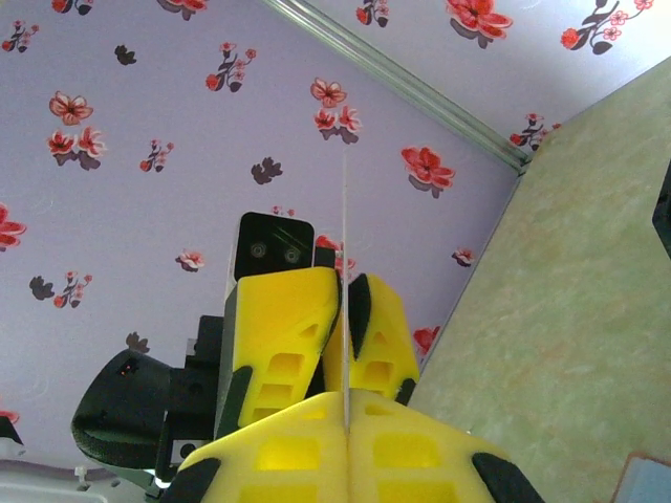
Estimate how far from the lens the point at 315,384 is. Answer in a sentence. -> The z-distance from the camera to the point at 315,384 is 6.5 inches.
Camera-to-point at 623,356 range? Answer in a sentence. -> The picture puts the point at 623,356 at a depth of 12.7 inches.
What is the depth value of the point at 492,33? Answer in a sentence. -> The point at 492,33 has a depth from the camera of 24.6 inches.
